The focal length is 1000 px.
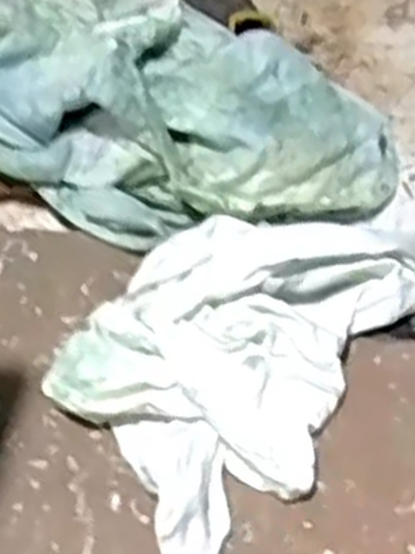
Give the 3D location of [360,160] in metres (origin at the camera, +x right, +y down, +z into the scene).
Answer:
(0.088, -0.067, 0.583)

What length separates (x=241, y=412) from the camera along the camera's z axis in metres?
0.47

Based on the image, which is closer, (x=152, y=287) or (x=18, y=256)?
(x=152, y=287)

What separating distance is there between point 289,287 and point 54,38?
226 mm

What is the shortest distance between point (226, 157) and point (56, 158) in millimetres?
95

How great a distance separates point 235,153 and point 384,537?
220 millimetres

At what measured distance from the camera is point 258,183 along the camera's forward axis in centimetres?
55.5

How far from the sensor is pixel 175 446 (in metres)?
0.47

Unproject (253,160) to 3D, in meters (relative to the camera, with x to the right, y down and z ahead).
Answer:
(0.025, -0.062, 0.545)

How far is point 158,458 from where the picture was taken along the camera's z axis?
18.38 inches

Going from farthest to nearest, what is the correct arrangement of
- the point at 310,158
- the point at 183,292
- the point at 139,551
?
the point at 310,158 > the point at 183,292 > the point at 139,551

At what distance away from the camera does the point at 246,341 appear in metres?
0.48

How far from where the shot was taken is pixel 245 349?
484 mm

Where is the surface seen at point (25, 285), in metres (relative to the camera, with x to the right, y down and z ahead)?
(-0.099, 0.006, 0.563)

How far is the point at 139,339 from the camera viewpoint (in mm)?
482

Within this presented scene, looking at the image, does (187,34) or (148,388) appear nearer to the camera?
(148,388)

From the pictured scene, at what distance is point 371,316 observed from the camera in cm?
50.8

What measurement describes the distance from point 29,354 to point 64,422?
0.05m

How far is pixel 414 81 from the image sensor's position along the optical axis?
0.68 metres

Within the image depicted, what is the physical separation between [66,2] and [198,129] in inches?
5.76

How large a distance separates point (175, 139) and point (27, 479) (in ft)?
0.66

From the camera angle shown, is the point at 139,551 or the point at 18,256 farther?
the point at 18,256

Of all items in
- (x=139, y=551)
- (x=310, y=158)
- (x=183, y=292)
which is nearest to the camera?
(x=139, y=551)
